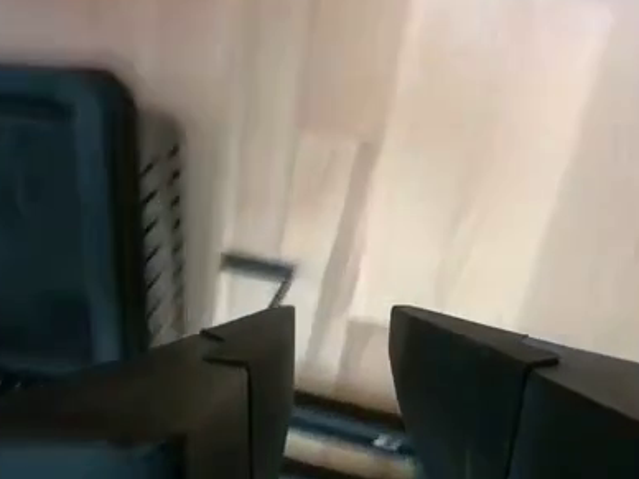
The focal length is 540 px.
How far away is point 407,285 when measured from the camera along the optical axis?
310mm

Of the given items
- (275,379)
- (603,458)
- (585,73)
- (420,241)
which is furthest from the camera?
(420,241)

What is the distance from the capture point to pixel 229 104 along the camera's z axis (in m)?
0.299

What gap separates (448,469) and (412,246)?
0.752 feet

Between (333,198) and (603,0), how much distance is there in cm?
16.2

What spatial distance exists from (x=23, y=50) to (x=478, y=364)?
33.6 cm

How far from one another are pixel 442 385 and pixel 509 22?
23.6cm

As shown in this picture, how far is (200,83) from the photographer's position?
298 mm

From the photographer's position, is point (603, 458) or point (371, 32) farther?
point (371, 32)

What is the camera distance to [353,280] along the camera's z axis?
12.40 inches

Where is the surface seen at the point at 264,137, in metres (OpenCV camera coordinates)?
(-0.032, -0.058, 0.301)

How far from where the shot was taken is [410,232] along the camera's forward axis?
0.302 metres

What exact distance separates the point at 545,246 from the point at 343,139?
12.3 centimetres

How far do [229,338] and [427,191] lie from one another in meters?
0.228

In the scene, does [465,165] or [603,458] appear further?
[465,165]

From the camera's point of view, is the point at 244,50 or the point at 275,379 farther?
the point at 244,50

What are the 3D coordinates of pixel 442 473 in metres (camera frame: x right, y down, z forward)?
(0.019, 0.036, 0.082)

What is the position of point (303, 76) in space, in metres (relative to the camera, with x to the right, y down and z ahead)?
(-0.009, -0.088, 0.288)

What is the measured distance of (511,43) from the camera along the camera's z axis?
267mm

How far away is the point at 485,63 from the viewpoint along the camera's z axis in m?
0.271

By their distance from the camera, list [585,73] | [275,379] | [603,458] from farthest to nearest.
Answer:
[585,73], [275,379], [603,458]

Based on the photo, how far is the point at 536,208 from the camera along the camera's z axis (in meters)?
0.287

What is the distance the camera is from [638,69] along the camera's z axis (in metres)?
0.261
